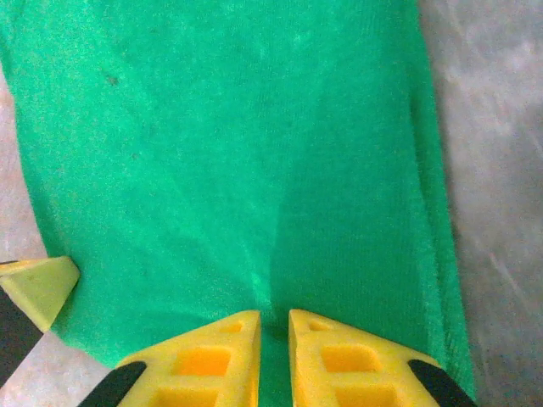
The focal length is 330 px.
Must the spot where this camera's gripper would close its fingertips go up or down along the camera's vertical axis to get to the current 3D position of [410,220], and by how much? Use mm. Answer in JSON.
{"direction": "up", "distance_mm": 31}

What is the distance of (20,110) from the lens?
0.222 meters

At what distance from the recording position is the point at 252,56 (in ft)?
0.328

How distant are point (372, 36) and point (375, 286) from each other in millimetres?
60

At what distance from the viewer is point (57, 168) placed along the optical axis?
199mm

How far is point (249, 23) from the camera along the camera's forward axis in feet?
0.324

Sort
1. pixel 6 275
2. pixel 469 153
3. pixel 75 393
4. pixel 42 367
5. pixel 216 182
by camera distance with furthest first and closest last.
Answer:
1. pixel 42 367
2. pixel 75 393
3. pixel 6 275
4. pixel 216 182
5. pixel 469 153

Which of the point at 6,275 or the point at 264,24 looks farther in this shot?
the point at 6,275

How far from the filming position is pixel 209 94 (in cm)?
11.4

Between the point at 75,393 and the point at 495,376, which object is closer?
the point at 495,376

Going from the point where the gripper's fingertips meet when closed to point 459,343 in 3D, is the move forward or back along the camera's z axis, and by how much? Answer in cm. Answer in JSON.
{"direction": "back", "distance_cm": 2.2}

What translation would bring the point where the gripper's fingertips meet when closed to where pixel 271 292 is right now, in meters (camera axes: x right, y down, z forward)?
(-0.002, -0.006, 0.012)

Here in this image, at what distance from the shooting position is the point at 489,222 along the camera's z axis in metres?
0.065

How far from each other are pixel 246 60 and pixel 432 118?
5.9cm

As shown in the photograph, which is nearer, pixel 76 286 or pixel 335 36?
pixel 335 36

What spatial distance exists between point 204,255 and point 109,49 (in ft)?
0.344

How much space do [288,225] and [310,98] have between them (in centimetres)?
3.6

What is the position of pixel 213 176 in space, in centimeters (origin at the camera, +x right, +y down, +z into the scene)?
(-2.2, -0.8, 11.7)

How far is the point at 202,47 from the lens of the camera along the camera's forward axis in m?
0.113

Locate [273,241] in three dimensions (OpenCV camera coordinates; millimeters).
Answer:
(0, 13, 103)

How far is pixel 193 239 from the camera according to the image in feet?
0.419

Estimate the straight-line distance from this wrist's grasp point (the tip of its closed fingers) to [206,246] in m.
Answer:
0.044

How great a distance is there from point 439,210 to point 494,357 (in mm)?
31

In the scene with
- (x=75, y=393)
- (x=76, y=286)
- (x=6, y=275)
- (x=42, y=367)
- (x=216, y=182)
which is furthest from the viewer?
(x=42, y=367)

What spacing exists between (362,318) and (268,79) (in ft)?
0.237

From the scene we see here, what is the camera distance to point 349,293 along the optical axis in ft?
0.293

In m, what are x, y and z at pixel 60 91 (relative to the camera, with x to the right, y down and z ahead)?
(-0.121, -0.061, 0.185)
